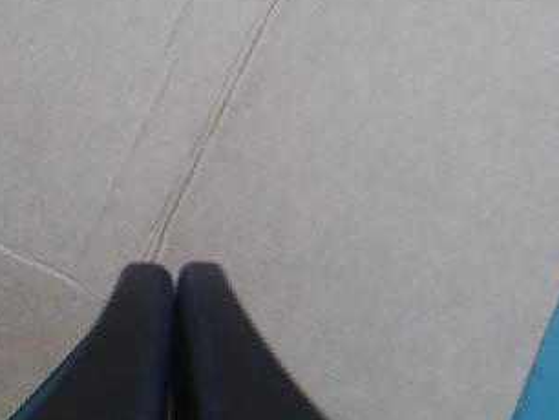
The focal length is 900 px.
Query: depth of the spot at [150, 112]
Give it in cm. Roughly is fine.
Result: About 24 cm.
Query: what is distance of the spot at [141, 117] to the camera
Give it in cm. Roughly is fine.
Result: It's about 24 cm away.
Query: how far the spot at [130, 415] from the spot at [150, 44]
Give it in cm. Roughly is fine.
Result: ~17 cm
